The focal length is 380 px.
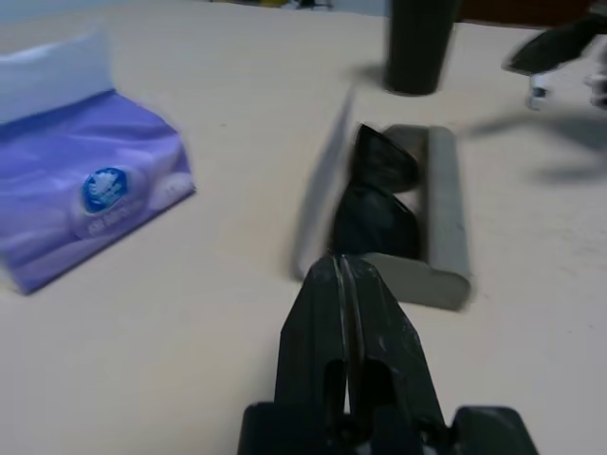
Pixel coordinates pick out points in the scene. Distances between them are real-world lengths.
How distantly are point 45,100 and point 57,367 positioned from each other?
5.44 inches

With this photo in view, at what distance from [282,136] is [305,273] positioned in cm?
16.9

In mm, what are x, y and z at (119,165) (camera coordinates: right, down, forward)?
(-101, -36, 204)

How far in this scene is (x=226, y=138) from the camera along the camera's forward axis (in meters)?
0.32

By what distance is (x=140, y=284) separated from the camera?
196mm

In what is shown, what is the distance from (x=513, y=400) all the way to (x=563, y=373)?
0.088 feet

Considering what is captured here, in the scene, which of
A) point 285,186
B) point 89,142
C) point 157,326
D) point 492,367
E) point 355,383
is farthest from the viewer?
point 285,186

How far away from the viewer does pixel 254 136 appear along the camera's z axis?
325 mm

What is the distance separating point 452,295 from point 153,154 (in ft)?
0.59

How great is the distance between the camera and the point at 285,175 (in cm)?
27.4

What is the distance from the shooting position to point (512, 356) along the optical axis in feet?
0.52

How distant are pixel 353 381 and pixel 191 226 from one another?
0.18 metres

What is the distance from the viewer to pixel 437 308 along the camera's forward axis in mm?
178

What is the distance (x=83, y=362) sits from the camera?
6.40 inches

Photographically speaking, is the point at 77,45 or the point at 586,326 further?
the point at 77,45

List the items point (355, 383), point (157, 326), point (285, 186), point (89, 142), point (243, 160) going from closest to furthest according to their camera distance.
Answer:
1. point (355, 383)
2. point (157, 326)
3. point (89, 142)
4. point (285, 186)
5. point (243, 160)

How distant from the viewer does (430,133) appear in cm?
25.9

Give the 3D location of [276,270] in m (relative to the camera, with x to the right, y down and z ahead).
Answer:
(-0.015, 0.022, 0.202)

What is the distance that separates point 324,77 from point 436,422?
432 mm

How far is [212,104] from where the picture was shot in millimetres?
381

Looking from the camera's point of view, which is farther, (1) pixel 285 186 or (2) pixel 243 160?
(2) pixel 243 160

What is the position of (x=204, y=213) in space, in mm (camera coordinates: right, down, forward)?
(-64, -11, 243)

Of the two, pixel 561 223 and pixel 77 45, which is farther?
pixel 561 223
